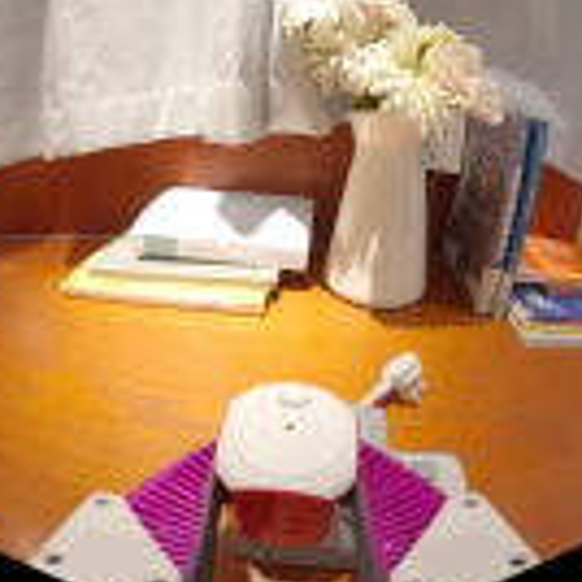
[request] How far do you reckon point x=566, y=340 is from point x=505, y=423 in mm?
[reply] 173 mm
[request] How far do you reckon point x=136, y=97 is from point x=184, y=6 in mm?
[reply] 151 mm
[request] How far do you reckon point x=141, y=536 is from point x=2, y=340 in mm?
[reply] 407 mm
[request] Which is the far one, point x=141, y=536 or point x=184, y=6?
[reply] point x=184, y=6
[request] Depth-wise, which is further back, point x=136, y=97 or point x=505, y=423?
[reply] point x=136, y=97
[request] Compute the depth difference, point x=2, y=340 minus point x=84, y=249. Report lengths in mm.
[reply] -218 mm
